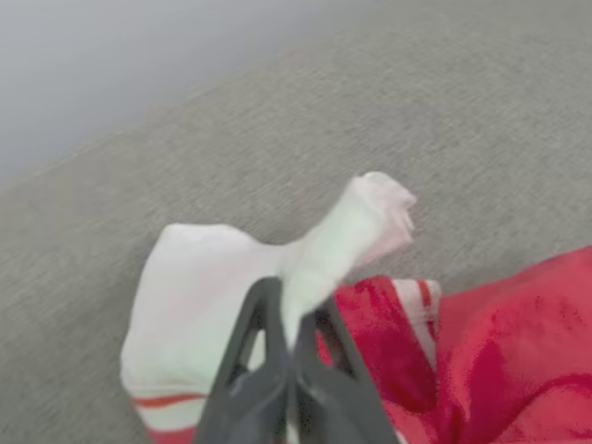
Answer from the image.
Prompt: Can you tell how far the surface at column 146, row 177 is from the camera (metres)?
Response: about 0.254 metres

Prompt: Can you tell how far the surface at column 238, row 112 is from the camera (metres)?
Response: about 0.285 metres

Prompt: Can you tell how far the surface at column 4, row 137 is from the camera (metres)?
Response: about 0.341 metres

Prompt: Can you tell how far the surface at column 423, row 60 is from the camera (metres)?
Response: about 0.335 metres

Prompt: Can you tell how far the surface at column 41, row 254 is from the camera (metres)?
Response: about 0.225 metres

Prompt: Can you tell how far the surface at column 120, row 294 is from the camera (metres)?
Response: about 0.221 metres

